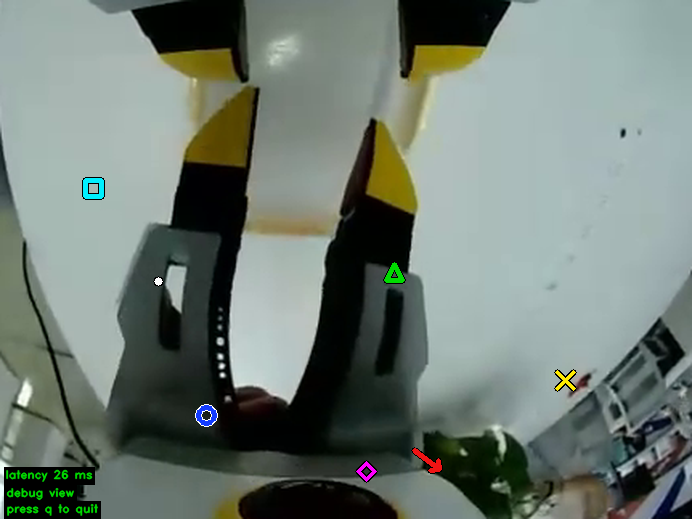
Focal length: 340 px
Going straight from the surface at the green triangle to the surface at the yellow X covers 768 mm.
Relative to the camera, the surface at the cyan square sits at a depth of 219 mm.
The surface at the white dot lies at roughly 83 mm from the camera.
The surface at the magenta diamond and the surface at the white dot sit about 74 mm from each other.
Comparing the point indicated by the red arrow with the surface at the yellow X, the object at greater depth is the surface at the yellow X.
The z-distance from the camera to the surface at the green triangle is 110 mm.
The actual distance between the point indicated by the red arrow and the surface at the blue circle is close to 523 mm.
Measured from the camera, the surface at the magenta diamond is 71 mm away.
